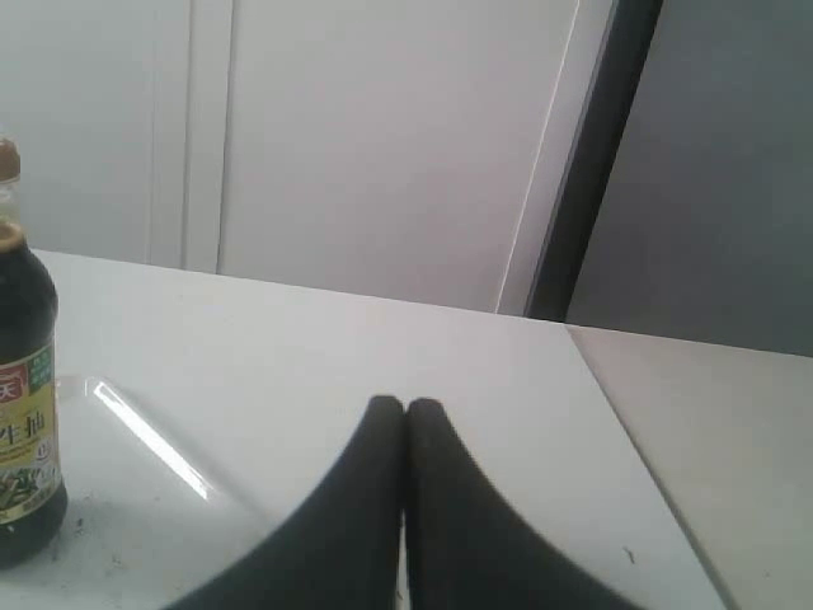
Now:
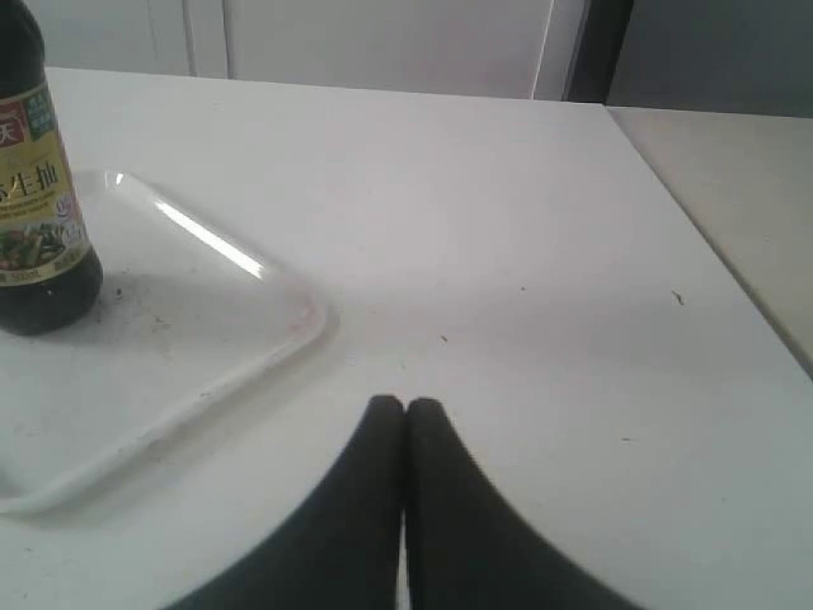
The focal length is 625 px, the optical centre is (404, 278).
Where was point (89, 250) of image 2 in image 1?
[59, 487]
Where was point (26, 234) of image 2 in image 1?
[3, 479]
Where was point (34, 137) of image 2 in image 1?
[32, 392]
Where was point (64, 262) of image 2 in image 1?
[33, 502]
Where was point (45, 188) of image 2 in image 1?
[30, 436]
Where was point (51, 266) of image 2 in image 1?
[21, 507]
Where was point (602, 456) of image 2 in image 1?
out of view
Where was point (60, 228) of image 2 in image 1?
[36, 470]
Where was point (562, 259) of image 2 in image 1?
[519, 500]
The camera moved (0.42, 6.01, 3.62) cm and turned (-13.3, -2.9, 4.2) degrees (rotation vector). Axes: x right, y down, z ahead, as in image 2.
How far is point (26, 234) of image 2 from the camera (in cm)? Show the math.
In image 1: (3, 479)
Lens distortion: small
Corrected for the turn = (3, 479) rotated by (13.3, 2.9, -4.2) degrees = (74, 349)
Parallax in y = 349 - 234 = 115 px
Pixels from centre = 349 - 278 = 71 px
Depth = (focal length · move down - pixels from centre · move ahead) / parallax = (625 · 6.01 - 71 · 3.62) / 115 = (3756.25 - 257.02) / 115 = 3499.23 / 115 = 30.4 cm
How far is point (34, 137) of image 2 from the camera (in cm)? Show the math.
In image 1: (32, 392)
Lens distortion: small
Corrected for the turn = (32, 392) rotated by (13.3, 2.9, -4.2) degrees = (84, 269)
Parallax in y = 269 - 137 = 132 px
Pixels from centre = 269 - 278 = -9 px
Depth = (focal length · move down - pixels from centre · move ahead) / parallax = (625 · 6.01 - (-9) · 3.62) / 132 = (3756.25 - (-32.58)) / 132 = 3788.83 / 132 = 28.7 cm
